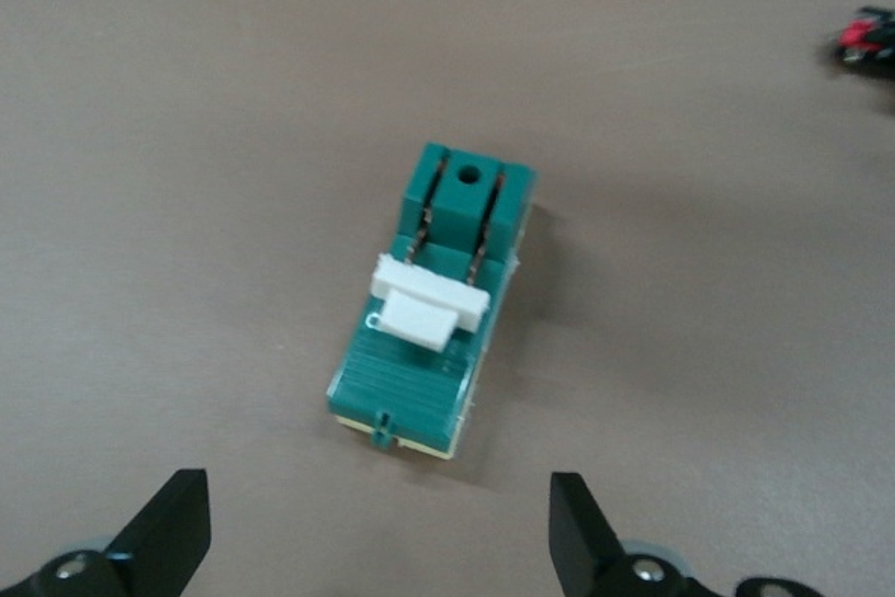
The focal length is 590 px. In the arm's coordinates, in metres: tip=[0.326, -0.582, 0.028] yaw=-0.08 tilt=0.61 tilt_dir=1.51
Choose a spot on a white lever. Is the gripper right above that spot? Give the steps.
White lever: at (418, 306)
Going straight down, the gripper lands at: (389, 527)
Offset right in the image ≈ 0.012 m
Offset up in the image ≈ 0.060 m
Image right, in the arm's axes = (cos(yaw), sin(yaw)) = (cos(-0.08), sin(-0.08)) = (0.997, -0.080)
Image up, in the arm's axes = (-sin(yaw), cos(yaw)) = (0.080, 0.997)
Move = offset right × image right + offset up × image up = 0.012 × (0.997, -0.080) + 0.060 × (0.080, 0.997) = (0.017, 0.059) m
Goal = tip + move = (0.326, -0.582) + (0.017, 0.059) = (0.343, -0.523) m
Distance to move = √(0.017² + 0.059²) = 0.061 m
Lined up (within 0.02 m)? 0.061 ≥ 0.02, so no
